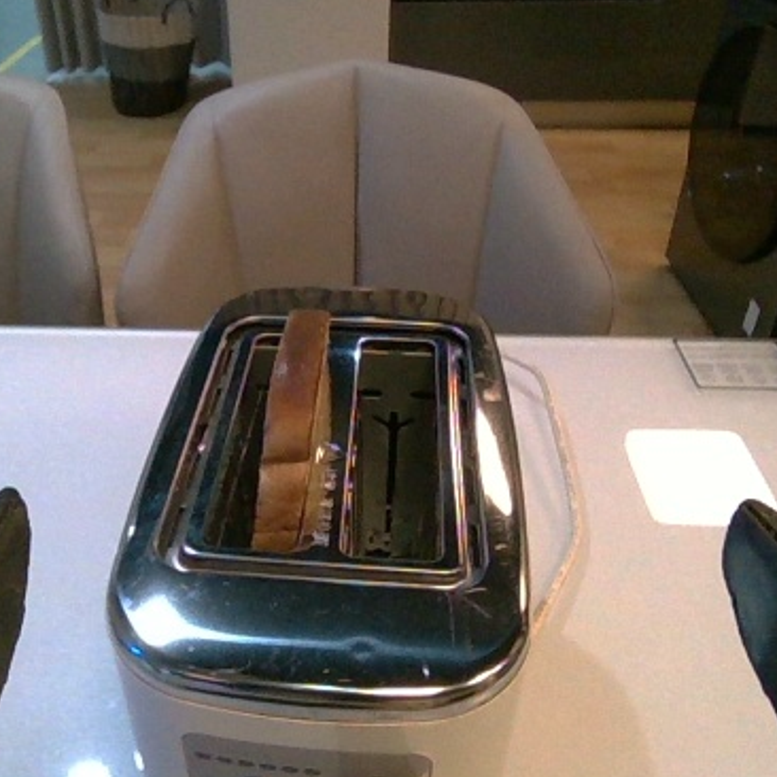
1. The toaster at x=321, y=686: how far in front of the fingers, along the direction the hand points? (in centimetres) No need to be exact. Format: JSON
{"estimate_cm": 10}
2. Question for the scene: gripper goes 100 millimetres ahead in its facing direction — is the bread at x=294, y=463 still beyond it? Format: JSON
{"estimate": true}
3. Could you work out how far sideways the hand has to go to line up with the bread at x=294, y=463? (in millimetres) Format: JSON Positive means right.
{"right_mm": -13}
